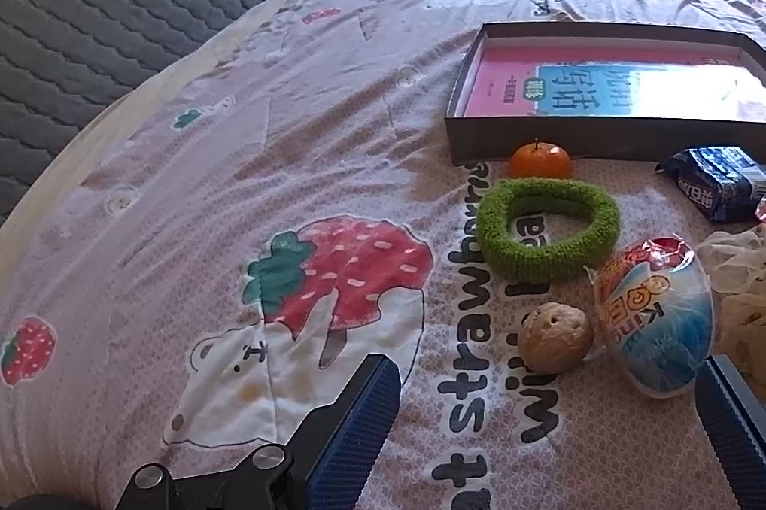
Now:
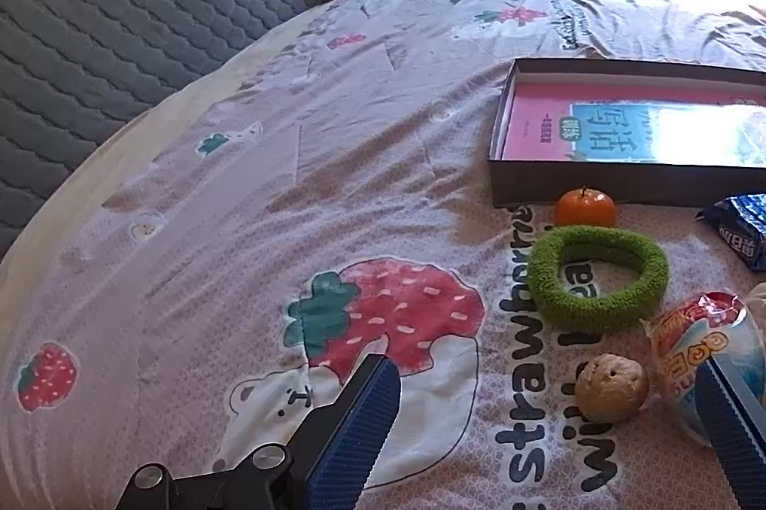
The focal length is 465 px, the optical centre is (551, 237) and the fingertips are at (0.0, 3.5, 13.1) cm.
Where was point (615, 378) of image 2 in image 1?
[555, 325]
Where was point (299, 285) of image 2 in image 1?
[259, 245]
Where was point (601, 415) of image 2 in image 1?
[544, 365]
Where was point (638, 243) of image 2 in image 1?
[589, 193]
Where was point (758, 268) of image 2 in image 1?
[716, 219]
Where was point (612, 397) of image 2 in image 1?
[553, 344]
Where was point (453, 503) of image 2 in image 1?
[393, 453]
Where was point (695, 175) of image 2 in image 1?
[655, 128]
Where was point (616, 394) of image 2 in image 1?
[557, 342]
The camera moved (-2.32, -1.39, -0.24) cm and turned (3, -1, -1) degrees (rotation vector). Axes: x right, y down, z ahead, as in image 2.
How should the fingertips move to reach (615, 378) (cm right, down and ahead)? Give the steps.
Match in image 1: (555, 325)
Lens distortion: small
Without the rotation = (555, 325) rotated by (-3, 1, 1) degrees = (561, 351)
Shift in x = 561 - 615 = -54 px
Pixels from centre = 561 - 551 = 10 px
Depth = (focal length · move right - pixels from centre · move ahead) / shift = (465 · (-2.32) - 10 · (-0.24)) / (-54) = (-1078.8 - (-2.4)) / (-54) = -1076.4 / (-54) = 19.9 cm
Right of the camera ≈ 2.8 cm
Down from the camera ≈ 6.3 cm
Offset = (right, down, depth) - fingertips = (2.8, 6.3, 19.9) - (0.0, 3.5, 13.1) = (2.8, 2.8, 6.8) cm
If I closed now, would that point be between the fingertips? no
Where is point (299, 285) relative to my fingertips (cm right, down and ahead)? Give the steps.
Match in image 1: (259, 245)
Lens distortion: too large to triangulate
Depth ≈ 25.4 cm
Right of the camera ≈ -15.5 cm
Down from the camera ≈ 2.9 cm
Offset = (right, down, depth) - fingertips = (-15.5, 2.9, 25.4) - (0.0, 3.5, 13.1) = (-15.5, -0.6, 12.3) cm
If I closed now, would that point be between the fingertips? no
